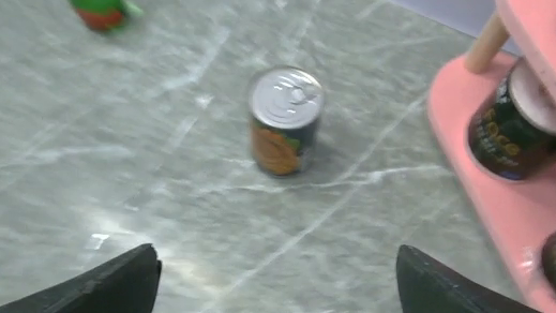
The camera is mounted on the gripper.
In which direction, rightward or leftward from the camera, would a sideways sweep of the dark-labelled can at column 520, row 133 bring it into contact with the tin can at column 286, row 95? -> leftward
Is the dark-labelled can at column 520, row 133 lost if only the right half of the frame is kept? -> no
